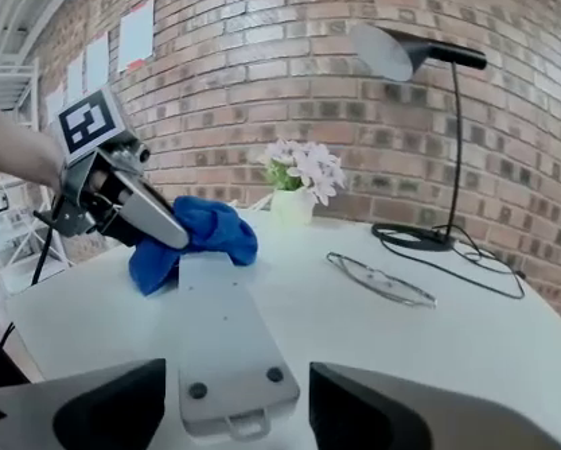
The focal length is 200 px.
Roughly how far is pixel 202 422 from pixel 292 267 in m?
0.229

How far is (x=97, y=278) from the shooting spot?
19.1cm

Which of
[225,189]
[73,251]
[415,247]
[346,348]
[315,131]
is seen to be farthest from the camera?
[73,251]

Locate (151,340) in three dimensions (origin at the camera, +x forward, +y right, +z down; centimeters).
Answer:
(12.2, -10.0, 9.0)

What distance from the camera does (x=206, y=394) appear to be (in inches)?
2.27

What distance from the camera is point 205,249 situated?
20.2 cm

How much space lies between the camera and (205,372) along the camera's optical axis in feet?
0.220

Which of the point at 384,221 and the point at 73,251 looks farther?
the point at 73,251

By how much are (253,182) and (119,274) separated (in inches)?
18.48

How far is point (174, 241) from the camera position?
185mm

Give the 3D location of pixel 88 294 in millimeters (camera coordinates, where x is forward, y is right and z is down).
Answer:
(157, -217, 72)

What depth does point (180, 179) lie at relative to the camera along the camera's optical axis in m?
0.677

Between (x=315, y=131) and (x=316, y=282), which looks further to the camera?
(x=315, y=131)

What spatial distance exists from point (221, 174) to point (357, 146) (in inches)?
15.91

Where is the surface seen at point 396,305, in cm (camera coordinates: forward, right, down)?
(20.5, 13.1, 8.3)

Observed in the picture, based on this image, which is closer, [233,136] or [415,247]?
[415,247]

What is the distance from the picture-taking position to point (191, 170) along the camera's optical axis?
658 millimetres

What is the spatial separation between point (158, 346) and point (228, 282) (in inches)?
3.00

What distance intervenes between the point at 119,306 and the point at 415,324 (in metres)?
0.298

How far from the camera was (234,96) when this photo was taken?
56.2cm

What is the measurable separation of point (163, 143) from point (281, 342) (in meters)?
0.777

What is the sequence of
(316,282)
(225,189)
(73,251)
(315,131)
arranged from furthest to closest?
(73,251)
(225,189)
(315,131)
(316,282)

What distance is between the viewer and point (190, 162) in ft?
2.134
